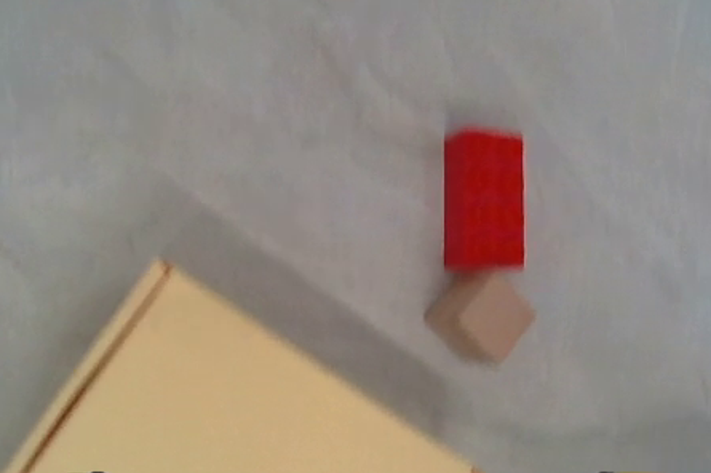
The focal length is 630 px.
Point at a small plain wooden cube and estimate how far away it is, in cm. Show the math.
Position in the image: (480, 318)
Endpoints: (449, 284), (514, 348)
Size in pixels = sqrt((514 - 449)^2 + (348 - 284)^2) = 91 px
Real size: about 4.1 cm
Depth = focal length * real size / size in pixels = 630 * 4.1 / 91 = 28.4 cm
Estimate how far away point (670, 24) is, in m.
0.358
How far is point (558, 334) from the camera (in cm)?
31.6
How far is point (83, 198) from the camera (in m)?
0.242
